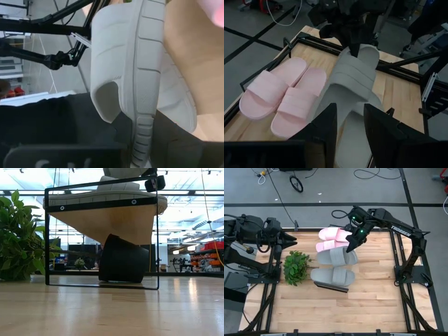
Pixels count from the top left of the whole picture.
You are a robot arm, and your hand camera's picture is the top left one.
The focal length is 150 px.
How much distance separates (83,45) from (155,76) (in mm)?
801

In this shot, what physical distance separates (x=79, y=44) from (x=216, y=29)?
75.0 cm

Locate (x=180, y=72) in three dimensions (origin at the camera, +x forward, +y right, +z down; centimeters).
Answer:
(25.7, 12.1, -1.9)

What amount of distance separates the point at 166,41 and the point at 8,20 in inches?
22.01

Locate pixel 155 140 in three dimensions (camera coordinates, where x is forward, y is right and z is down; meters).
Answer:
(0.075, 0.022, 0.029)

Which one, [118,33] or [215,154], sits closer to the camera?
[215,154]

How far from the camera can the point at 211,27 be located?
20.5 cm

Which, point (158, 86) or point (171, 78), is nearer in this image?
point (158, 86)

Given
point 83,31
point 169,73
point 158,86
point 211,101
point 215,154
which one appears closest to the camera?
point 215,154

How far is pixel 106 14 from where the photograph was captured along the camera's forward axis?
0.108 metres

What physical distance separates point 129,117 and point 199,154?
4.6 centimetres

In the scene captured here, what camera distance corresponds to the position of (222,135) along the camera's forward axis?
333 mm

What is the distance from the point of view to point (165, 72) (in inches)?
10.03

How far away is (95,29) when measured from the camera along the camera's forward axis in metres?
0.112

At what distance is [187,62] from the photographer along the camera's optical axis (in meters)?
0.242

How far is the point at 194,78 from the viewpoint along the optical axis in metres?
0.236

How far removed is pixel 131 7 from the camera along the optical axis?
0.097 m
